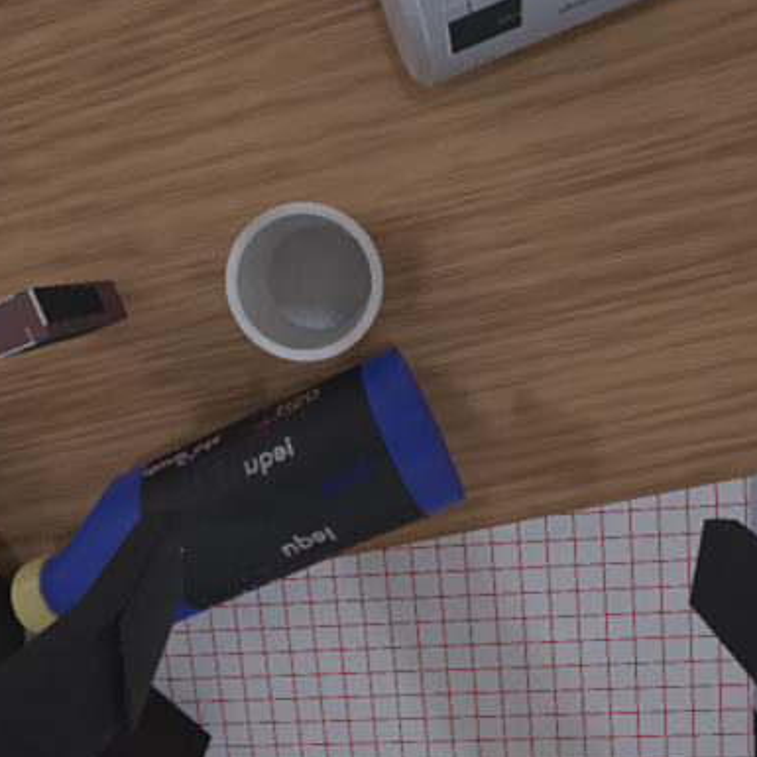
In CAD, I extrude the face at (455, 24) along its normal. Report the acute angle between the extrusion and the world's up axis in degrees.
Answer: Approximately 47°.
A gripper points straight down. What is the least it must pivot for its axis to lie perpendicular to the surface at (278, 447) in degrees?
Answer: Approximately 41°.
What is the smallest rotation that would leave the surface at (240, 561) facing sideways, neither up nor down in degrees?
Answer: Approximately 71°.
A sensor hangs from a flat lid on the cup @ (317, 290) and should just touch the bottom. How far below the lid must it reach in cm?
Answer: Approximately 4.3 cm.
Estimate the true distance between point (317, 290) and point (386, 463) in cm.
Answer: Approximately 9.0 cm.
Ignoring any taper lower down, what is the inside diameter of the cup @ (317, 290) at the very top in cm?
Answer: Approximately 5.0 cm.
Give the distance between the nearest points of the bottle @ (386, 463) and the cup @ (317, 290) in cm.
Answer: Approximately 0.9 cm.
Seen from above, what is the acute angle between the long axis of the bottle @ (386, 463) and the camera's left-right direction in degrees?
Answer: Approximately 26°.
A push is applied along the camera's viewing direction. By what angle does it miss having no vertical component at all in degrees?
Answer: Approximately 78°.
